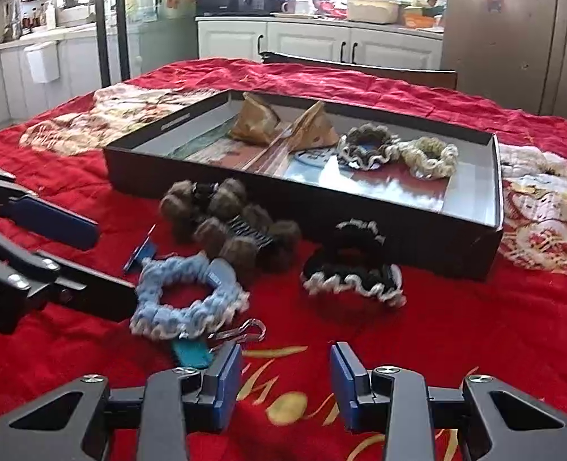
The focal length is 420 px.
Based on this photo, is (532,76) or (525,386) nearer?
(525,386)

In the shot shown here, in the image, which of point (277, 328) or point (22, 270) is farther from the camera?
point (277, 328)

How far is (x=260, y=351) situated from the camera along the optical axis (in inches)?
8.00

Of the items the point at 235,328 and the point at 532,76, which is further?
the point at 532,76

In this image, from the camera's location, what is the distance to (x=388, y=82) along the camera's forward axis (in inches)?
27.02

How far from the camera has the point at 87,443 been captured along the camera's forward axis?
0.062m

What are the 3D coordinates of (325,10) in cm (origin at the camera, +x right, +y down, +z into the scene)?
(21.3, -113.5, 196.3)

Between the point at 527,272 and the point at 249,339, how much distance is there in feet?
0.631

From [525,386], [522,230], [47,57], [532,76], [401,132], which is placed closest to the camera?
[525,386]

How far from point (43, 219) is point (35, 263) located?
0.085 meters

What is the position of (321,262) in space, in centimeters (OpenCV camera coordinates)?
(2.2, 1.9, 24.7)

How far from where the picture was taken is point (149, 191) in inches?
13.20

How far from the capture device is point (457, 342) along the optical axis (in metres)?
0.206

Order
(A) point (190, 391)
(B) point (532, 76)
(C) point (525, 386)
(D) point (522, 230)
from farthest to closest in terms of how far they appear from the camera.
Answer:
(B) point (532, 76), (D) point (522, 230), (C) point (525, 386), (A) point (190, 391)

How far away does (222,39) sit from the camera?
2.121 metres

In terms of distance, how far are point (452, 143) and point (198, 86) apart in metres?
0.443

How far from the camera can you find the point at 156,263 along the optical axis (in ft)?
0.763

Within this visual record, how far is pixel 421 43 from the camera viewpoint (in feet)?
5.504

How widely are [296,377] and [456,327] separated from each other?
9.5 cm

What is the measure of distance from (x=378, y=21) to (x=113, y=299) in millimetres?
2036

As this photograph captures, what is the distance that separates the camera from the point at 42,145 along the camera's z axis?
0.468m

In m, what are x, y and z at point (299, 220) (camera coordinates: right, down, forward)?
(0.011, -0.007, 0.283)
